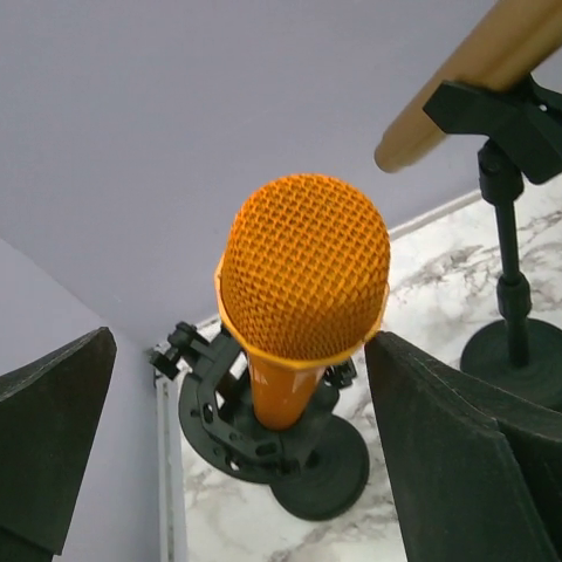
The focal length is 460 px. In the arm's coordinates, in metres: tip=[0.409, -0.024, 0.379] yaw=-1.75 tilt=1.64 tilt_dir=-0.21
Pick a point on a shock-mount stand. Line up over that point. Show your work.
Shock-mount stand: at (535, 128)
Spot straight below the gripper: (275, 384)
Gap right in the picture ≈ 0.132 m
Gap up in the picture ≈ 0.117 m
Picture right, in the arm's axes = (cos(yaw), sin(yaw)) = (cos(-1.75), sin(-1.75)) = (-0.178, -0.984)
Picture up, in the arm's axes = (-sin(yaw), cos(yaw)) = (0.984, -0.178)
Move = gap right * picture right + gap up * picture up = 0.132 * (-0.178, -0.984) + 0.117 * (0.984, -0.178) = (0.092, -0.151) m
New position = tip + move = (0.409, -0.024) + (0.092, -0.151) = (0.501, -0.175) m
Distance to move = sqrt(0.092^2 + (-0.151)^2) = 0.177 m
Lined up before moving (within 0.02 m)? 0.177 >= 0.02, so no
